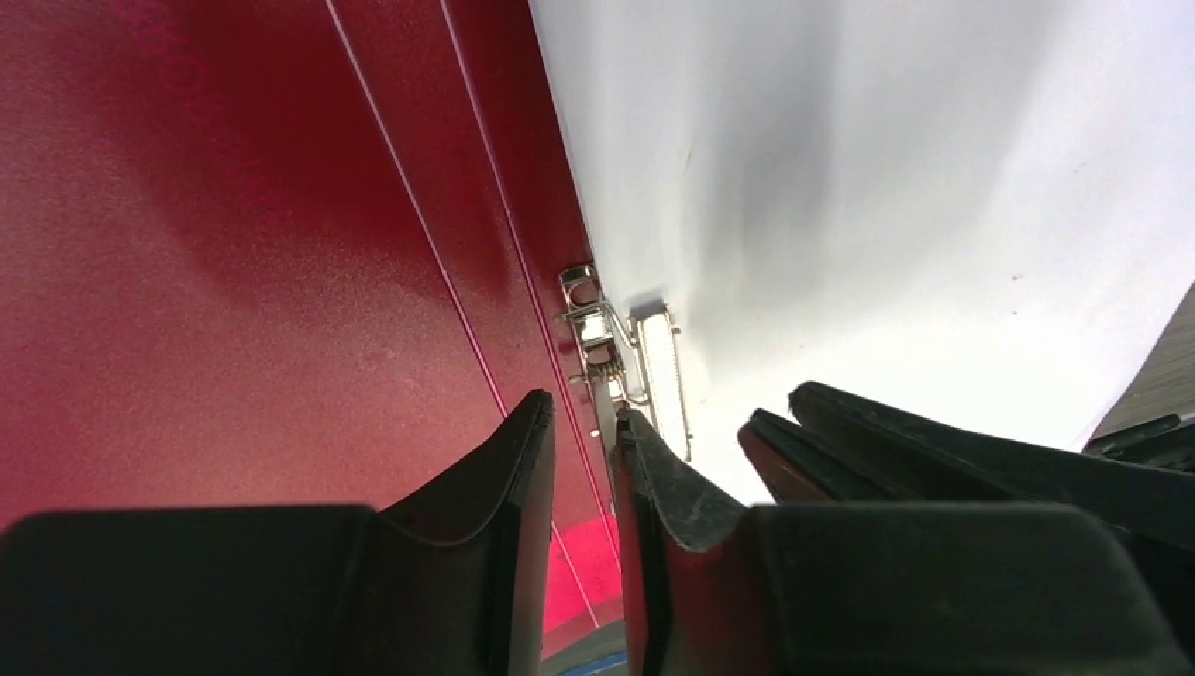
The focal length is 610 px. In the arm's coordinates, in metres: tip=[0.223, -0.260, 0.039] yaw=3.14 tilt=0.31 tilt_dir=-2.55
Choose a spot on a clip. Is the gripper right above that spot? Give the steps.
Clip: at (595, 330)
Where the gripper would land: (561, 347)
Gap right in the image ≈ 0.009 m
Gap up in the image ≈ 0.006 m
Image right, in the arm's axes = (cos(yaw), sin(yaw)) = (cos(3.14), sin(3.14)) = (-1.000, 0.002)
Image up, in the arm's axes = (-sin(yaw), cos(yaw)) = (-0.002, -1.000)
Move = gap right × image right + gap up × image up = 0.009 × (-1.000, 0.002) + 0.006 × (-0.002, -1.000) = (-0.009, -0.006) m
Goal = tip + move = (0.223, -0.260) + (-0.009, -0.006) = (0.214, -0.266) m
Length of the move = √((-0.009)² + (-0.006)²) = 0.011 m
Lined up (within 0.02 m)? 0.011 < 0.02, so yes
